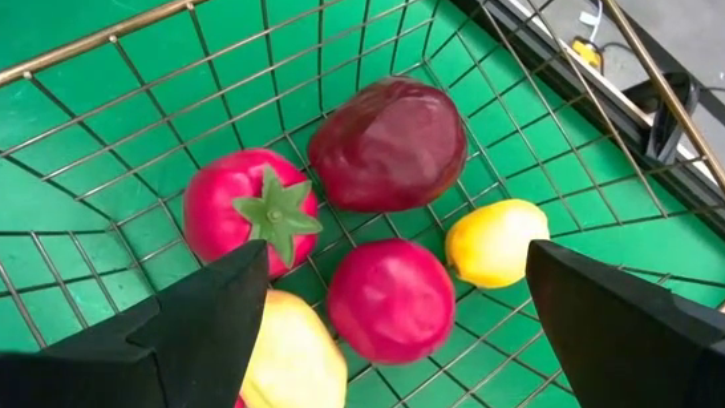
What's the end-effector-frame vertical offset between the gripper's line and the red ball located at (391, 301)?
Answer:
Down by 73 mm.
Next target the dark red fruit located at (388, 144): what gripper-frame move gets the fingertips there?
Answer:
Left by 0 mm, up by 1 mm and forward by 120 mm.
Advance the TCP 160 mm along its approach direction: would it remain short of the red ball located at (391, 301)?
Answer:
No.
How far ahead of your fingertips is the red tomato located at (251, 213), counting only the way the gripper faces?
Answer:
90 mm.
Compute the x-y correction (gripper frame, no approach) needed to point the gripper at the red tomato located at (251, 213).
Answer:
Left by 65 mm and down by 24 mm.
